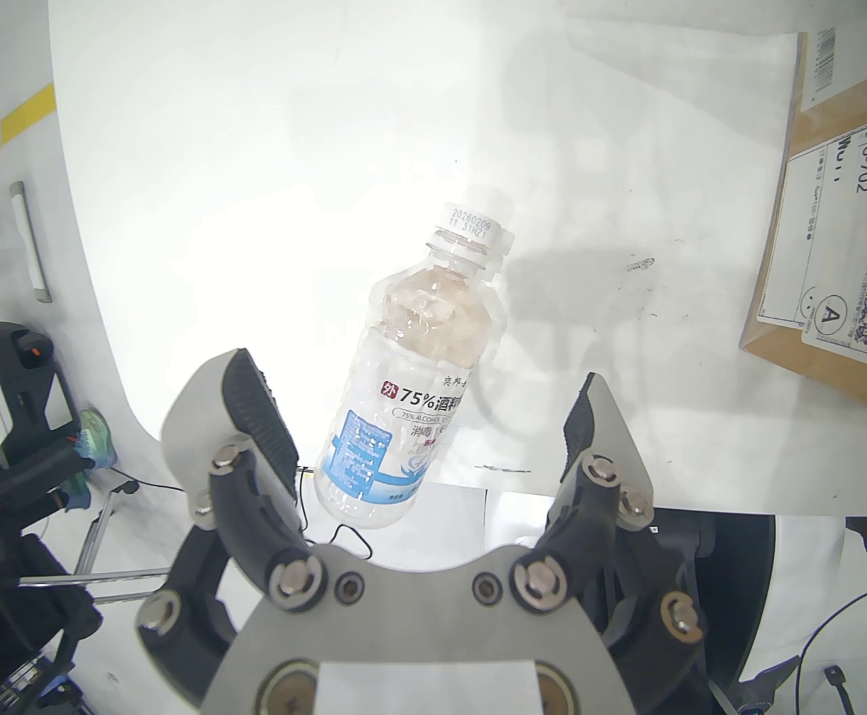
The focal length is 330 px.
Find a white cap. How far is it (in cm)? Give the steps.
Position in the image: (464, 234)
Edges: (437, 222), (494, 245)
Apparent size = √((494 - 437)² + (245 - 222)²) = 61 px
Actual size ≈ 2.7 cm
Depth = focal length · actual size / apparent size = 330 · 2.7 / 61 = 14.6 cm
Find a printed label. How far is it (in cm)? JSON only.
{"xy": [402, 401], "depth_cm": 14.9}
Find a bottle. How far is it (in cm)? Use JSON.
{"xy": [425, 336], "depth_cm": 14.6}
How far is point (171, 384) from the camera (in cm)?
28.3
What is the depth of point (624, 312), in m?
0.17
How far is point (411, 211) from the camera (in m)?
0.19
